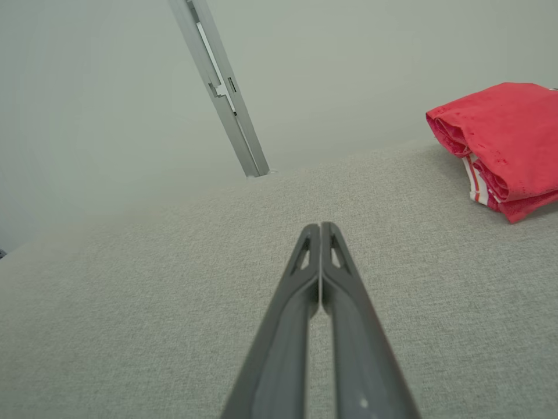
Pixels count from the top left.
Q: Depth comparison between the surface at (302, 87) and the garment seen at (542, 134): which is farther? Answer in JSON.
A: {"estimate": "surface at (302, 87)"}
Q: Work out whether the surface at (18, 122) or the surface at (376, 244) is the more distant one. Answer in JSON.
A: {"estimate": "surface at (18, 122)"}
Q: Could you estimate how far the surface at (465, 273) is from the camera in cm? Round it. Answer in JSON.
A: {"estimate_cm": 20}
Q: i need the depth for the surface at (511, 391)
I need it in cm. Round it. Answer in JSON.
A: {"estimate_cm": 14}
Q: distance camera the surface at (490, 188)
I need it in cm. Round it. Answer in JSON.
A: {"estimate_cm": 24}
